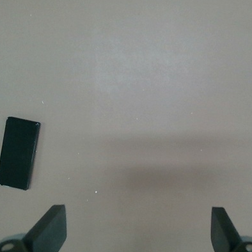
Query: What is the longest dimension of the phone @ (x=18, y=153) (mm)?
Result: ~158 millimeters.
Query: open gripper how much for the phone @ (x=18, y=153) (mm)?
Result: ~73 millimeters.
